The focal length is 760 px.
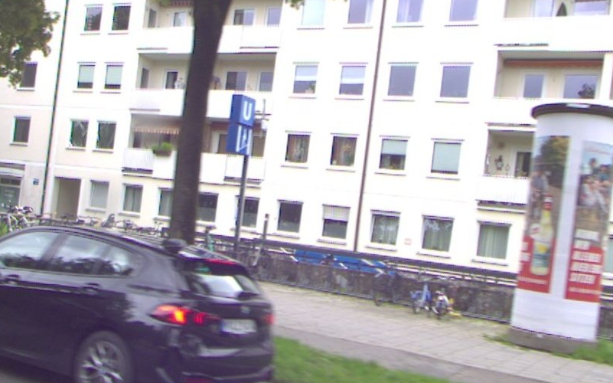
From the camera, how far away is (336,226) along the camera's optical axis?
106 ft

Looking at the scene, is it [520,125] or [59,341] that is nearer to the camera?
[59,341]

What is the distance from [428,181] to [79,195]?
20.7 meters

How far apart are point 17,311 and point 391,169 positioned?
25.5m

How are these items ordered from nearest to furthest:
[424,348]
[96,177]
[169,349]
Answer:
[169,349], [424,348], [96,177]

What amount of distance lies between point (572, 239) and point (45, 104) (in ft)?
110

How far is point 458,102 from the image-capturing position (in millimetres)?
30184

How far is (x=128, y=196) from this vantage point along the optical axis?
37715mm

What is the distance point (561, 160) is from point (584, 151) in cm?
37

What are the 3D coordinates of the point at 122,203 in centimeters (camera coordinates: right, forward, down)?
(-921, 3731, 57)

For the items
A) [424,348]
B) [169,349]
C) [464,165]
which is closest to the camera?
[169,349]

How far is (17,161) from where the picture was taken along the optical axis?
40.8 meters

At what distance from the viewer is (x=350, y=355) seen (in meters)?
9.95

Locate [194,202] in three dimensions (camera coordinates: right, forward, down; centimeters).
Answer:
(-144, 961, 14)

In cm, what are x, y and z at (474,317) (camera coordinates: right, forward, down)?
(370, 1681, 269)

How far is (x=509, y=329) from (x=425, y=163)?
15.8 metres

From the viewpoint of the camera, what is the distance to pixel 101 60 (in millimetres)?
38752

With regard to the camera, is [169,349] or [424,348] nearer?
[169,349]

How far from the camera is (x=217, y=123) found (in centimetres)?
3645

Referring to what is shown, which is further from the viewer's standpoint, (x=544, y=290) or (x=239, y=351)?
(x=544, y=290)

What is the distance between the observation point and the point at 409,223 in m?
30.5

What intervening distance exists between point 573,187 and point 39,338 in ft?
30.5

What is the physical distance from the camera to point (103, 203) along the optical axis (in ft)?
125
